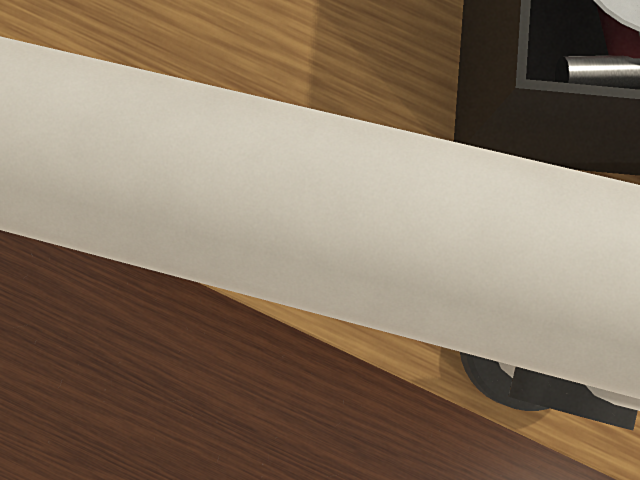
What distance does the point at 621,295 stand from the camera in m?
0.231

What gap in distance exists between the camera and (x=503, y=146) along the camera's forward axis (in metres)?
0.689

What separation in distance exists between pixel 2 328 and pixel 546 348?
1.349 metres

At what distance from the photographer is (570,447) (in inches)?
28.67

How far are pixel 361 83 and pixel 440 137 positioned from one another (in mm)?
83

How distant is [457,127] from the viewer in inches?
29.10

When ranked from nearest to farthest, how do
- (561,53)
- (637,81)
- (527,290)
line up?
(527,290) < (637,81) < (561,53)

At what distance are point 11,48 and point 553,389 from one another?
1.275 ft

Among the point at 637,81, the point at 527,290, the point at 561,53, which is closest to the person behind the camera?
the point at 527,290

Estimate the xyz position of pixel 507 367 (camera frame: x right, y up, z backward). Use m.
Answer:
(0.145, -0.099, -0.674)

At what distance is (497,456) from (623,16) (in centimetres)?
97.2

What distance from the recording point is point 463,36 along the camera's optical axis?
750 millimetres

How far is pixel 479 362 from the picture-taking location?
0.699 metres

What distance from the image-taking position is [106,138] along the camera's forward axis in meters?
0.251

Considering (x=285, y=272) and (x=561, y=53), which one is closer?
(x=285, y=272)

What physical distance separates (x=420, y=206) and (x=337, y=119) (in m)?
0.040

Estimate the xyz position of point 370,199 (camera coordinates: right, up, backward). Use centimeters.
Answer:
(1.4, 1.1, -24.1)

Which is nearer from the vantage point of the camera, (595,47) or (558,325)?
(558,325)

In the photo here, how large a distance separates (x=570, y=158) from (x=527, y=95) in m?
0.182

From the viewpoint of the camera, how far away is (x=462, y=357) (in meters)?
0.721

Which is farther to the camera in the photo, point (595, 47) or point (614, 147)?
point (595, 47)

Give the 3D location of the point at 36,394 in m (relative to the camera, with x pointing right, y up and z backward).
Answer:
(-0.469, -0.255, -1.439)

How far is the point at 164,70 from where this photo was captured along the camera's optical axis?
754 mm
